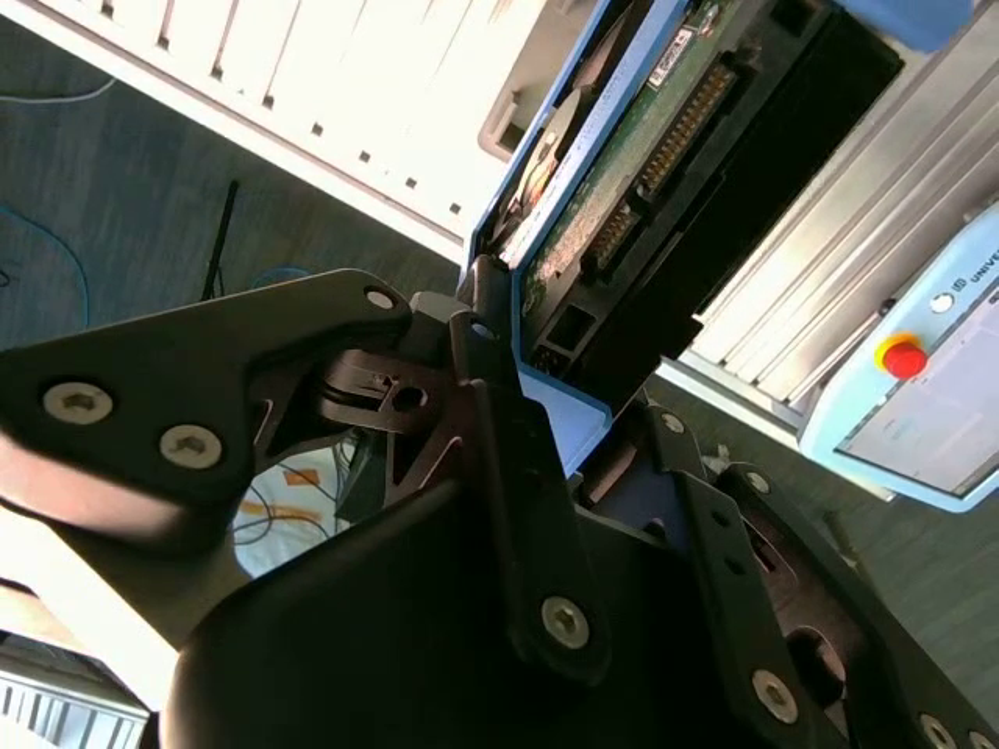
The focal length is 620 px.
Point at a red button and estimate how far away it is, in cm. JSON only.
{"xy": [903, 359], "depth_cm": 48.6}
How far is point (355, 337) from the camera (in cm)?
10.3
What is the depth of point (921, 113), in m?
0.446
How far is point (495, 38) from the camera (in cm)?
43.0
